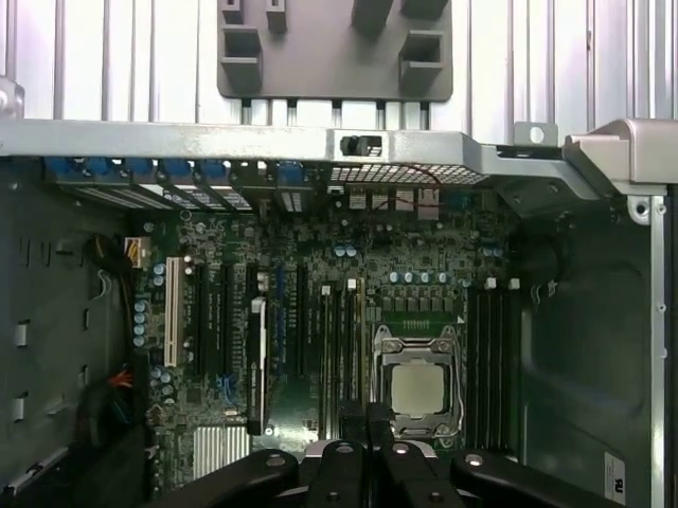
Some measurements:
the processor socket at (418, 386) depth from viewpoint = 34.4cm
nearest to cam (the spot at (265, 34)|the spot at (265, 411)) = the spot at (265, 411)
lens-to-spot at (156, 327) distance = 33.7cm
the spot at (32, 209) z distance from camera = 22.3cm
